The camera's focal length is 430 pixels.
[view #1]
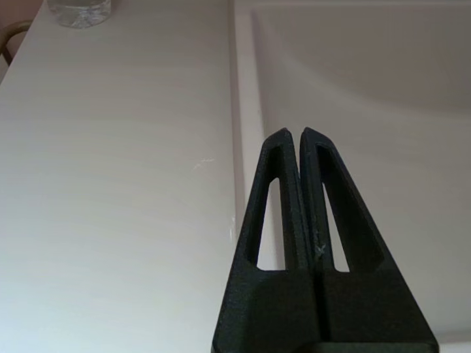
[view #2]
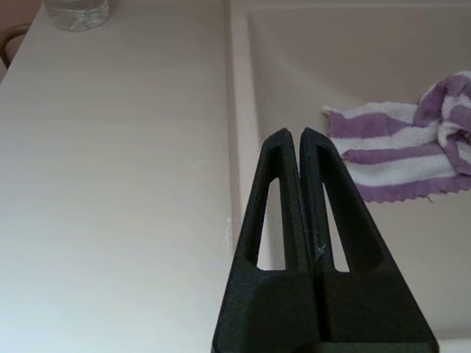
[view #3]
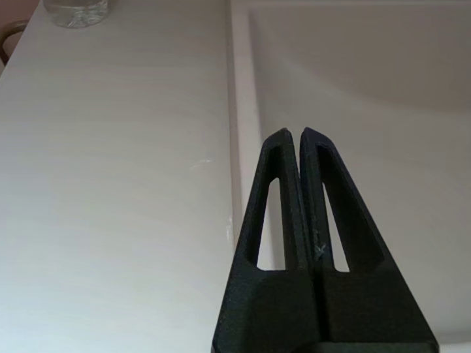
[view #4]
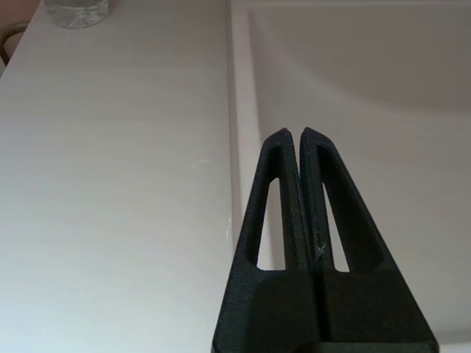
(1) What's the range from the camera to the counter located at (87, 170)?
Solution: About 35.2 cm
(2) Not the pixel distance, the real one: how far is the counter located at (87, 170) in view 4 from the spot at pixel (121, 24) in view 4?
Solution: About 21.0 cm
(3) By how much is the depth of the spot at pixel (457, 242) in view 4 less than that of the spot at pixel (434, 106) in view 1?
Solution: 9.5 cm
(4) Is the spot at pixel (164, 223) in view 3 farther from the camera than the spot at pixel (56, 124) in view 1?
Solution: No
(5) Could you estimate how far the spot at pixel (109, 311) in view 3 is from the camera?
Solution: About 27.9 cm
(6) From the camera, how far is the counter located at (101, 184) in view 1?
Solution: About 34.4 cm
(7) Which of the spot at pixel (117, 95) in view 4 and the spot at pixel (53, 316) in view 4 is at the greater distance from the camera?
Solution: The spot at pixel (117, 95) in view 4
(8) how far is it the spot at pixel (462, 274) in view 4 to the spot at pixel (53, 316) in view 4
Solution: About 32.1 cm
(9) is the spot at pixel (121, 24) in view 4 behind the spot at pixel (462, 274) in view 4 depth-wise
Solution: Yes
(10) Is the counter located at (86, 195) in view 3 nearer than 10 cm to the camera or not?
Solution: No
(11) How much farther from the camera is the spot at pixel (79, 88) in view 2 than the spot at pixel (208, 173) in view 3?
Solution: 7.2 cm
